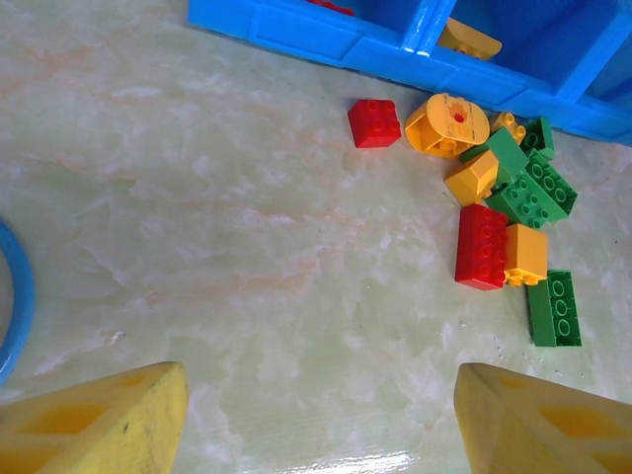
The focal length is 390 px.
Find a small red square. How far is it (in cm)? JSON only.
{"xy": [374, 124], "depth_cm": 28.8}
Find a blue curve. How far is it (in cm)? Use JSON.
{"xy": [19, 296], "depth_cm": 19.8}
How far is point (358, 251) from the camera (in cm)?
28.5
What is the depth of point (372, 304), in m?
0.279
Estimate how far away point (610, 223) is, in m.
0.405
